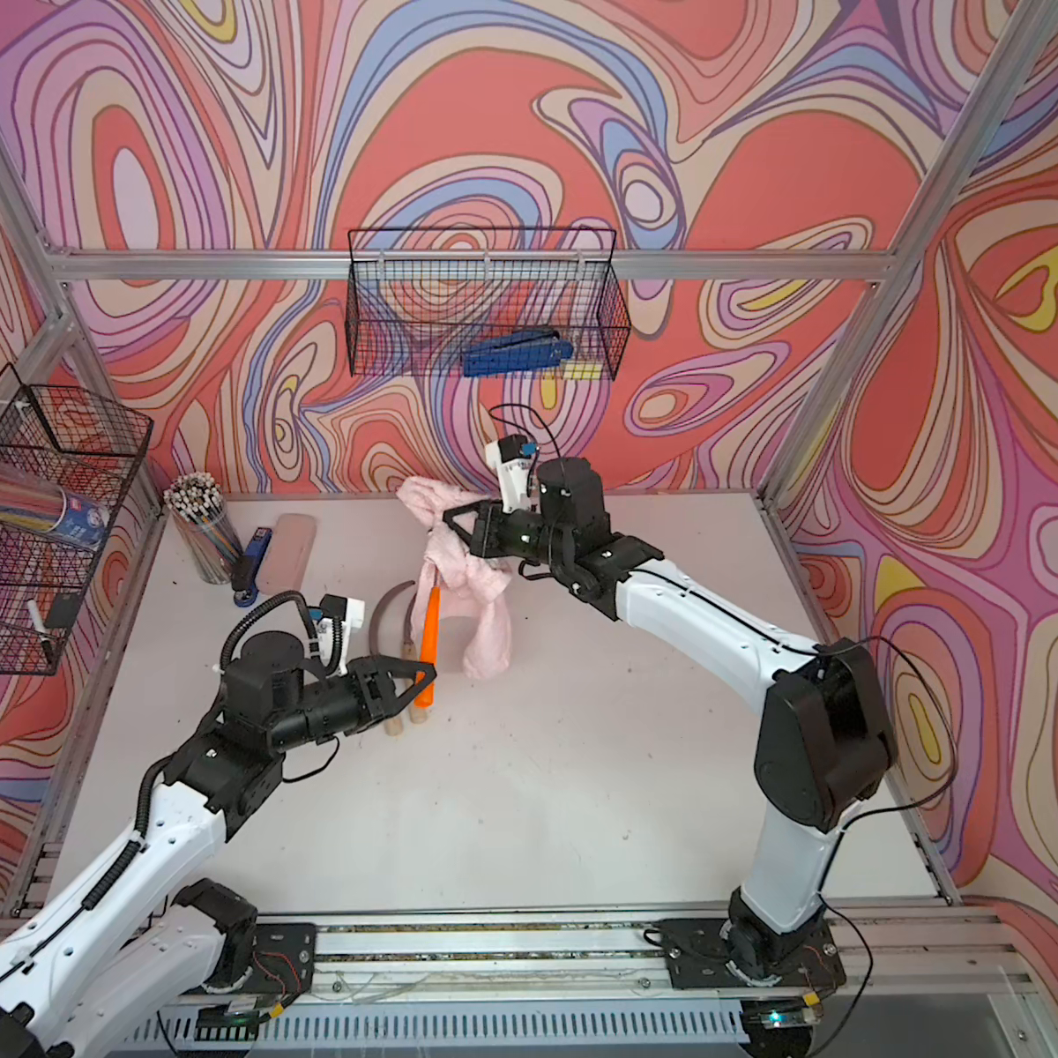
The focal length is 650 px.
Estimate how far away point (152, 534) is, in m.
1.215
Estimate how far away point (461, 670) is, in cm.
88.7
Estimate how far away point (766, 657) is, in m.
0.516
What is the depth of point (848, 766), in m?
0.498
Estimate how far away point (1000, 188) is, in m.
0.768
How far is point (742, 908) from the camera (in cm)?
66.8
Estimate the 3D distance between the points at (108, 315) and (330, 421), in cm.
37.3
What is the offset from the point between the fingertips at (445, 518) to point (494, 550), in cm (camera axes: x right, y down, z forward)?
5.6, 4.2, -7.9
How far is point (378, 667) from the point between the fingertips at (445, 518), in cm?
25.2
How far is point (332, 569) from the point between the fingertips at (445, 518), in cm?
33.9
